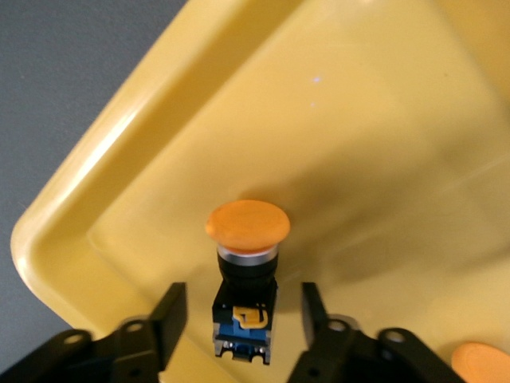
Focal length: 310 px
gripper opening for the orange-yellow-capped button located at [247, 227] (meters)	0.036
